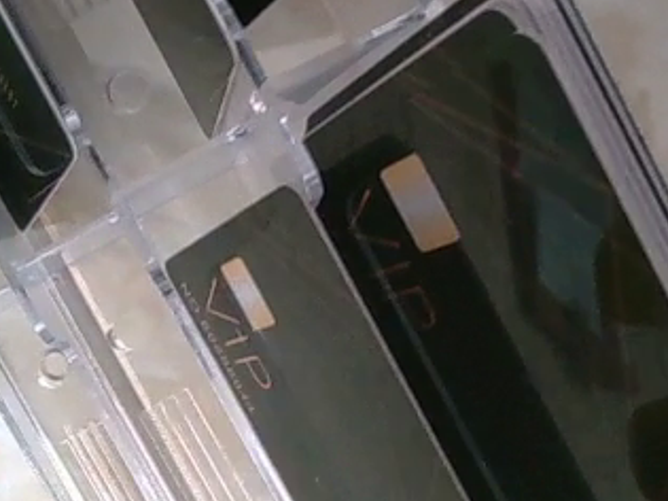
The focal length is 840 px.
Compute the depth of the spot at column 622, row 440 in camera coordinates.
8.1 cm
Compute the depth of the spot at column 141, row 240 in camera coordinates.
18.4 cm
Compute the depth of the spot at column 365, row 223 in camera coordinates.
10.0 cm
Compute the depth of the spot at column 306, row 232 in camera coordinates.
10.4 cm
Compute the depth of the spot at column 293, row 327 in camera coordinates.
11.6 cm
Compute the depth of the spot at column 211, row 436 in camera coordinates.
19.2 cm
